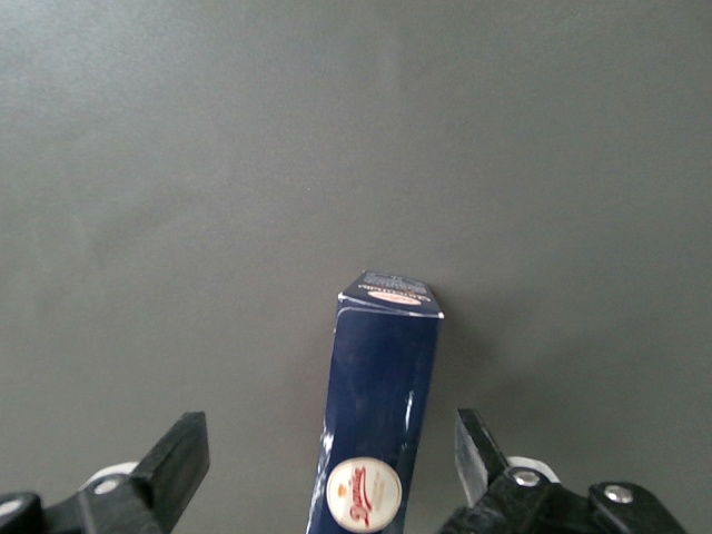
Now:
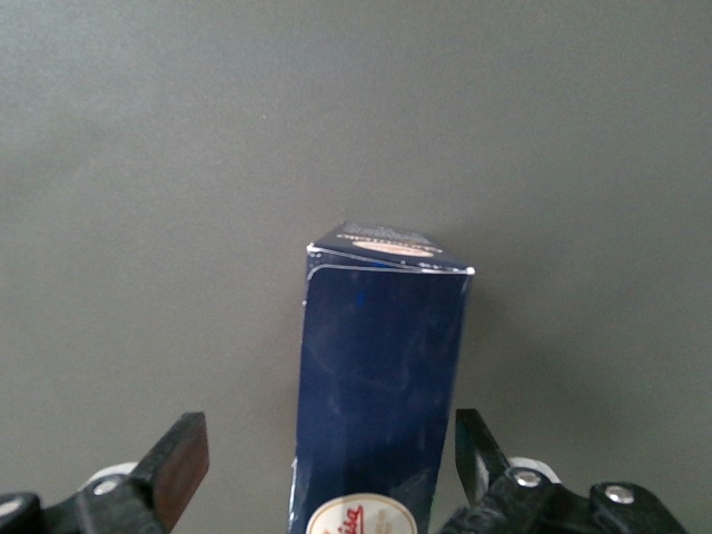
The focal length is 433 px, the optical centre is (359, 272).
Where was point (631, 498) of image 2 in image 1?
on the gripper
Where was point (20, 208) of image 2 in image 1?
[123, 249]
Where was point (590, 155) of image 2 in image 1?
[560, 226]
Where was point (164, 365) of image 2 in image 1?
[218, 376]
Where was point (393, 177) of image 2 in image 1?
[405, 238]
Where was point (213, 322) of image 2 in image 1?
[259, 343]
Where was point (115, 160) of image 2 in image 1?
[195, 217]
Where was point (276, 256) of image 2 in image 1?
[311, 294]
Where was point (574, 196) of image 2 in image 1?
[548, 258]
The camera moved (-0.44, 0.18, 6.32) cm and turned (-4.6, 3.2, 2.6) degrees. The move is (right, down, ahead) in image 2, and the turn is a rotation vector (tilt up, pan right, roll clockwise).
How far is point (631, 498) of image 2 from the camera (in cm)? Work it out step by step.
Same point in image 1: it moves with the camera, so can't triangulate
Depth by eye ~ 9.1 cm
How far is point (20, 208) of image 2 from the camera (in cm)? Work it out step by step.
Same point in image 1: (123, 249)
Lens distortion: small
With the camera's turn undone = (123, 249) rotated by (4.6, -3.2, -2.6) degrees = (87, 224)
Shift in x = 87 - 20 = 67 px
Pixels from centre = 87 - 359 = -272 px
Depth = (focal length * move right - pixels from centre * move ahead) / shift = (433 * (-0.44) - (-272) * 6.32) / 67 = (-190.52 - (-1719.04)) / 67 = 1528.52 / 67 = 22.8 cm
